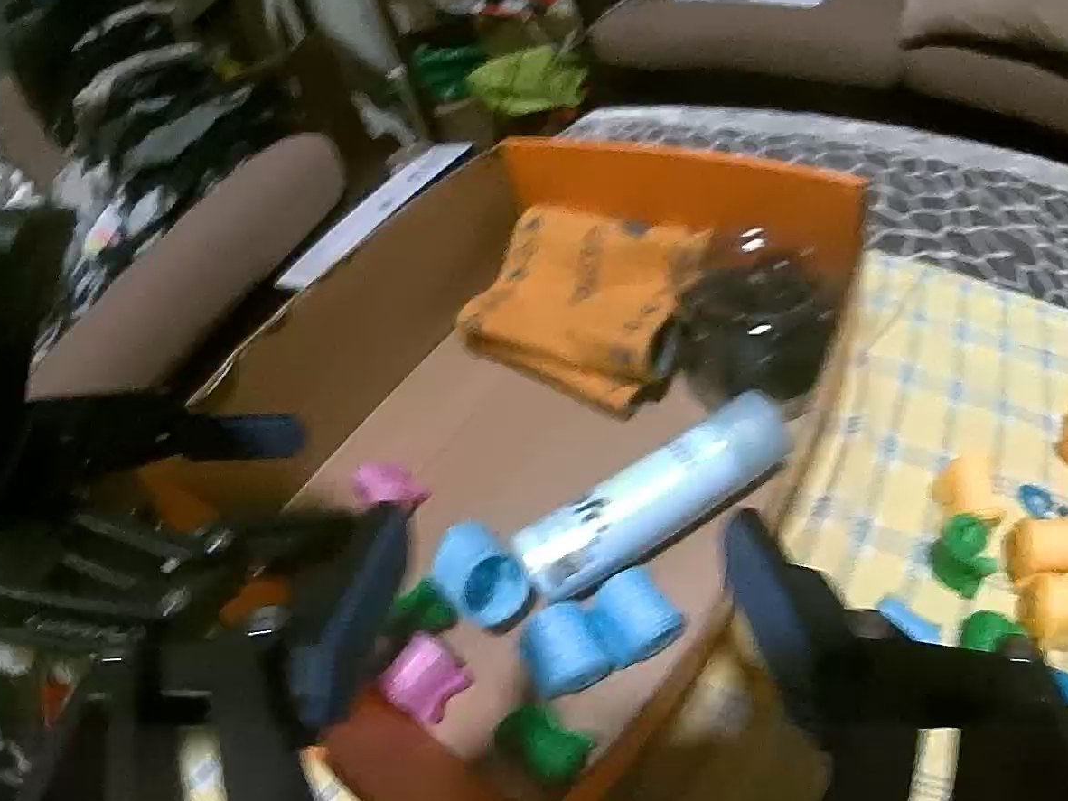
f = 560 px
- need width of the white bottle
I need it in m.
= 0.034
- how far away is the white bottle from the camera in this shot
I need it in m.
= 0.205
